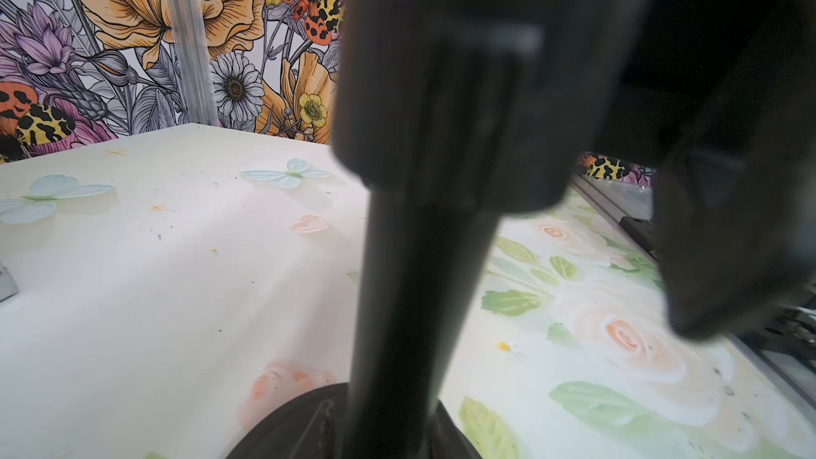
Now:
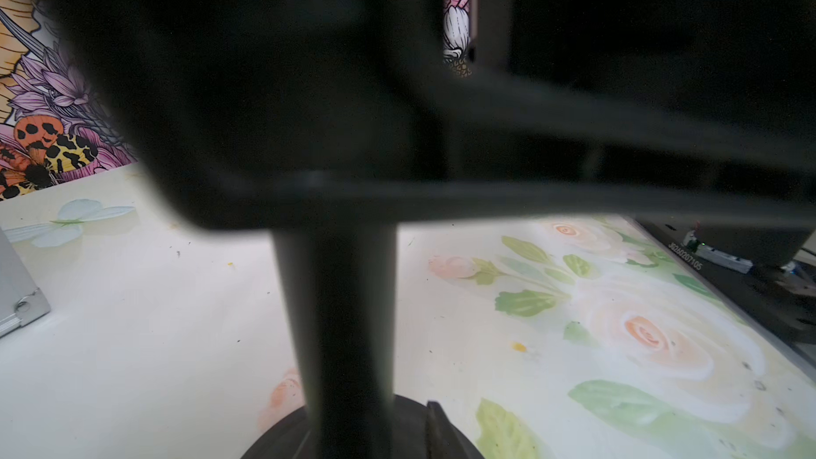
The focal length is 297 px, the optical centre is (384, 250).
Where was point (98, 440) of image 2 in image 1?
[66, 430]
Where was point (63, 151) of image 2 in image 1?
[37, 122]
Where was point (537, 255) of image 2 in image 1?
[524, 255]
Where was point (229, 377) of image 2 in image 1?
[208, 367]
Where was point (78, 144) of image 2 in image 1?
[54, 116]
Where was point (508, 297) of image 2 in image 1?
[494, 296]
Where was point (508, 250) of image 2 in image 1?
[496, 249]
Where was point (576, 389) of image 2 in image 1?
[557, 390]
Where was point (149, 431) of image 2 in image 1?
[121, 422]
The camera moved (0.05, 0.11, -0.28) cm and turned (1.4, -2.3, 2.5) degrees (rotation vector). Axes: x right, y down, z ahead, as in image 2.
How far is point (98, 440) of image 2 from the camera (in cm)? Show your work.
In image 1: (66, 430)
Lens distortion: small, but non-square pixels can throw off triangulation
Depth ≈ 13.2 cm
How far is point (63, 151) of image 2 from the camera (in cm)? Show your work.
In image 1: (37, 122)
Lens distortion: small
Without the rotation = (37, 122) rotated by (-1.4, 2.3, -2.5) degrees = (62, 150)
Disparity in x = 62 − 63 = -1 px, too small to triangulate
Depth ≈ 41.5 cm
